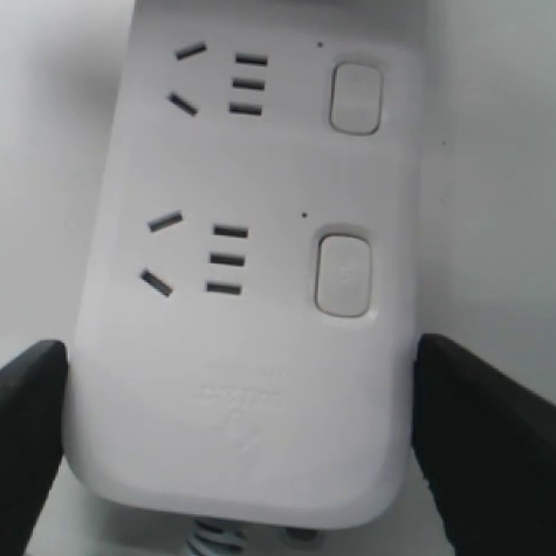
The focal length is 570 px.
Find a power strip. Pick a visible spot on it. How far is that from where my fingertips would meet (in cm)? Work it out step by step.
Where the fingertips would meet: pixel (242, 402), depth ≈ 12.0 cm
Power strip: pixel (242, 354), depth ≈ 11.6 cm
Forward = object depth − fingertip depth = 11.6 − 12.0 = -0.4 cm
Right of the fingertips ≈ 0.0 cm
Down from the fingertips ≈ -1.1 cm
Straight-line distance = √(forward² + right² + down²) = √((-0.4)² + 0.0² + (-1.1)²) = 1.2 cm
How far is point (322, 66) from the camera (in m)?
0.13
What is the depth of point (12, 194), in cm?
15.5
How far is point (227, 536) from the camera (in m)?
0.12
